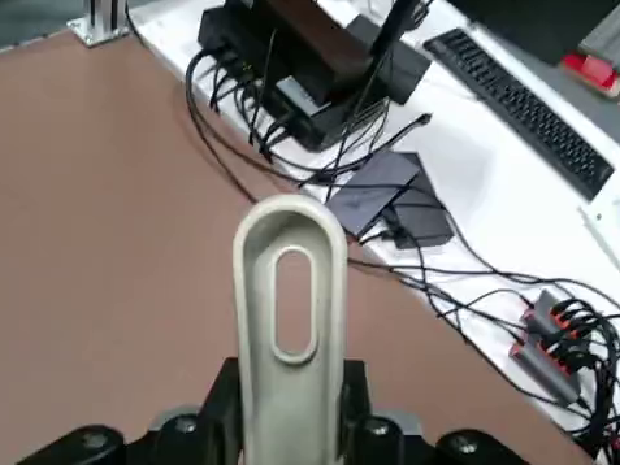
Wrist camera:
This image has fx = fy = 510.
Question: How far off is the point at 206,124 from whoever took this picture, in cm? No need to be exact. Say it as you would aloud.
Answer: Sixty-nine centimetres.

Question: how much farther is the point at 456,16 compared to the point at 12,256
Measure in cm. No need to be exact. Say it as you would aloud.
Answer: Fifty-nine centimetres.

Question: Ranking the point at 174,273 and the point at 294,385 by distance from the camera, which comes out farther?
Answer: The point at 174,273.

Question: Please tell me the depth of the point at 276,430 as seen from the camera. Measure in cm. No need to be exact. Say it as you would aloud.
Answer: Fifteen centimetres.

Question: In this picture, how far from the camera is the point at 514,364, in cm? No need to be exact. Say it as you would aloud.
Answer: Sixty-six centimetres.

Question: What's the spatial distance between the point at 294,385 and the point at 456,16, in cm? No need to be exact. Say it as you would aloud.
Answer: One hundred fourteen centimetres.

